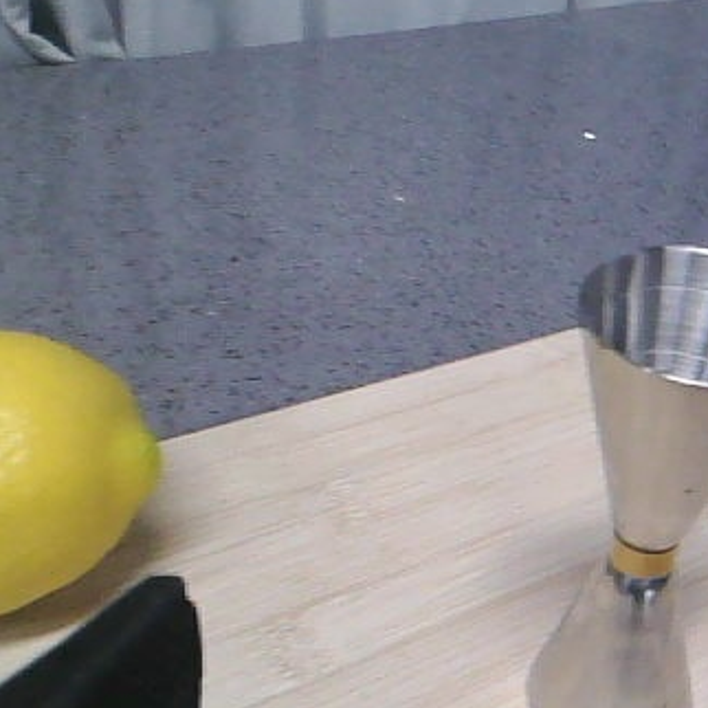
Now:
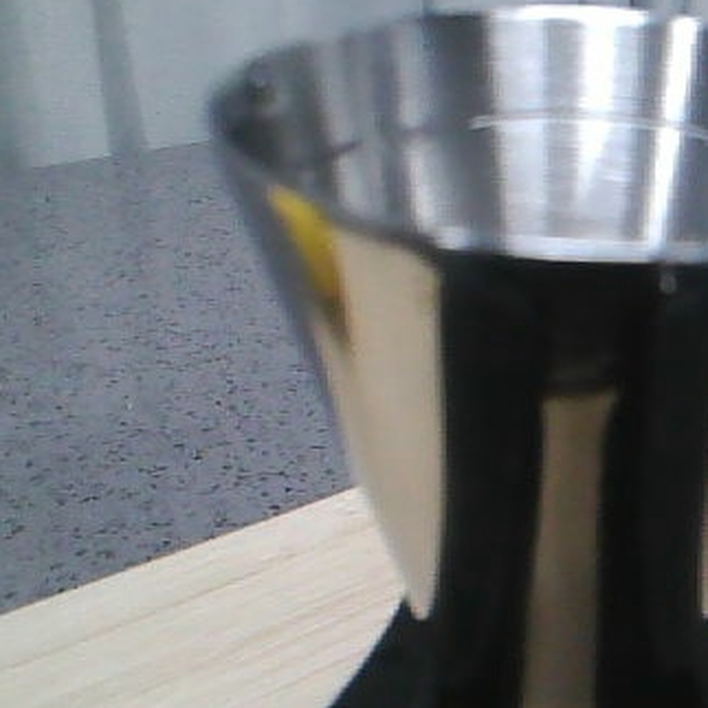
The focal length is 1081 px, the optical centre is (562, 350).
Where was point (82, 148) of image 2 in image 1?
[283, 32]
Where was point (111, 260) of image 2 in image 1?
[323, 139]
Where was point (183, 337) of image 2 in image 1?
[389, 210]
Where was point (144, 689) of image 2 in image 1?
[419, 451]
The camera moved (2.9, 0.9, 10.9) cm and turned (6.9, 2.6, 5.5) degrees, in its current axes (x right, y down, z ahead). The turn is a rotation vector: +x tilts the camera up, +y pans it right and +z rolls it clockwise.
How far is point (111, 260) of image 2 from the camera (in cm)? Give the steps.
Same point in image 1: (323, 139)
Lens distortion: small
Without the rotation = (323, 139) rotated by (-6.9, -2.6, -5.5) degrees = (262, 296)
Parallax in x = 262 - 111 = 151 px
Pixels from centre = 262 - 562 = -300 px
Depth = (focal length * move right - pixels from centre * move ahead) / parallax = (1081 * 2.9 - (-300) * 10.9) / 151 = (3134.9 - (-3270)) / 151 = 6404.9 / 151 = 42.4 cm
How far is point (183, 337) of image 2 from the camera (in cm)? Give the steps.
Same point in image 1: (389, 210)
Lens distortion: small
Without the rotation = (389, 210) rotated by (-6.9, -2.6, -5.5) degrees = (333, 360)
Parallax in x = 333 - 183 = 150 px
Pixels from centre = 333 - 562 = -229 px
Depth = (focal length * move right - pixels from centre * move ahead) / parallax = (1081 * 2.9 - (-229) * 10.9) / 150 = (3134.9 - (-2496.1)) / 150 = 5631 / 150 = 37.5 cm
